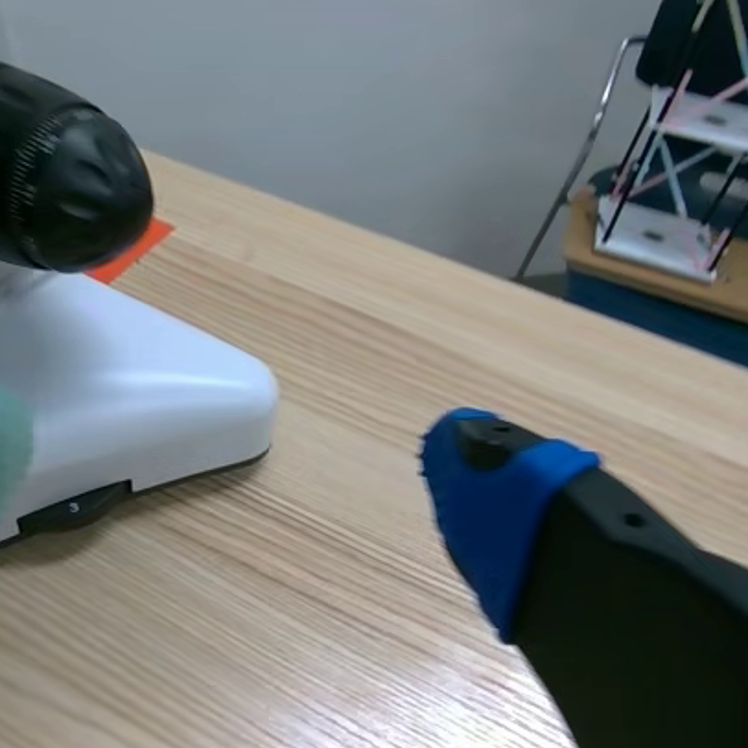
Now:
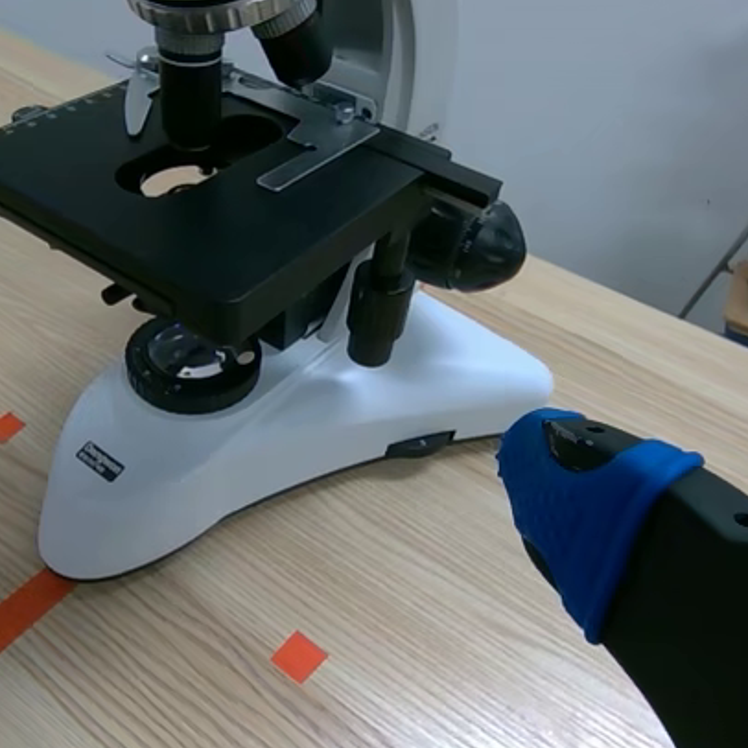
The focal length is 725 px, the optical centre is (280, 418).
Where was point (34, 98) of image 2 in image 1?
out of view
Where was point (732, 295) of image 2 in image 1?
[571, 231]
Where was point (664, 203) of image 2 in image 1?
[498, 136]
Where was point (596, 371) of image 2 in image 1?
[364, 353]
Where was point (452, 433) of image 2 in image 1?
[126, 484]
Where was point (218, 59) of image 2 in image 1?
out of view
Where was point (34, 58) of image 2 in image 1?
out of view
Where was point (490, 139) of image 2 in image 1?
[308, 76]
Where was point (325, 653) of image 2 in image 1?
out of view
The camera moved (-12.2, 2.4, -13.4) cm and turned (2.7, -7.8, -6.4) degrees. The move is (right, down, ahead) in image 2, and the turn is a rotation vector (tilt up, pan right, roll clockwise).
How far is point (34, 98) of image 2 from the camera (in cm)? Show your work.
Same point in image 1: out of view, so can't triangulate
Estimated depth ≈ 71.3 cm
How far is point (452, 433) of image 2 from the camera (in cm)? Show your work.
Same point in image 1: (126, 484)
Lens distortion: small
Corrected for the turn = (126, 484) rotated by (-2.7, 7.8, 6.4) degrees = (218, 505)
Shift in x = 218 - 452 = -234 px
Pixels from centre = 218 - 280 = -62 px
Depth = (focal length · move right - pixels from centre · move ahead) / shift = (725 · (-12.2) - (-62) · (-13.4)) / (-234) = (-8845 - 830.8) / (-234) = -9675.8 / (-234) = 41.3 cm
